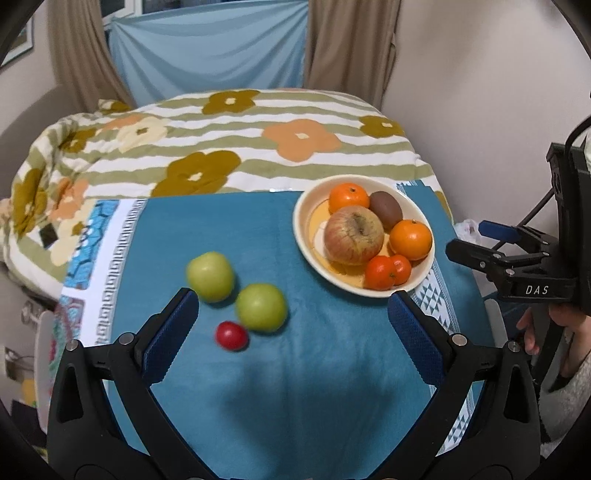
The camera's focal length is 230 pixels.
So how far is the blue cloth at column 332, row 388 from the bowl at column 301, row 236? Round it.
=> From the blue cloth at column 332, row 388 to the bowl at column 301, row 236 it is 18 cm.
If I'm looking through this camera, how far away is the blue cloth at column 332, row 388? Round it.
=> The camera sees the blue cloth at column 332, row 388 at a depth of 19 cm.
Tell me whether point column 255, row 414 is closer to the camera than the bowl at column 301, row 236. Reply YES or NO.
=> YES
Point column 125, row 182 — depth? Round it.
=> Point column 125, row 182 lies at roughly 63 cm from the camera.
